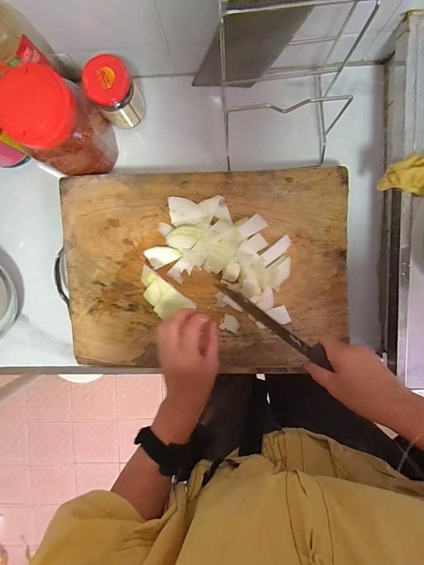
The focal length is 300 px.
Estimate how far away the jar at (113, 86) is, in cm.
46.2
